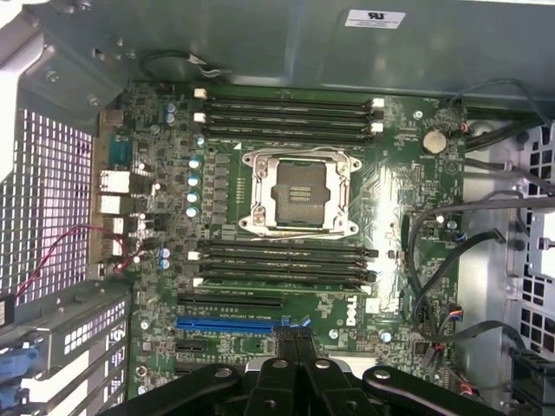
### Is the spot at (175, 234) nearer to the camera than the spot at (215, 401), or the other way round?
spot at (215, 401)

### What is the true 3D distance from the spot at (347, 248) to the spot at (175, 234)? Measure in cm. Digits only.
15.0

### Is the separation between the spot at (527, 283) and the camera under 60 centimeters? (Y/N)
Y

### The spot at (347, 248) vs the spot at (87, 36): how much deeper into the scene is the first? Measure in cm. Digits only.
10.1

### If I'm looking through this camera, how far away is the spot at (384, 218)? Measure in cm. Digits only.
29.8

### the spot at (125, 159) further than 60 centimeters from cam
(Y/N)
N

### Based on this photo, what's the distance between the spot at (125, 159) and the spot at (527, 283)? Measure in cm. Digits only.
37.3

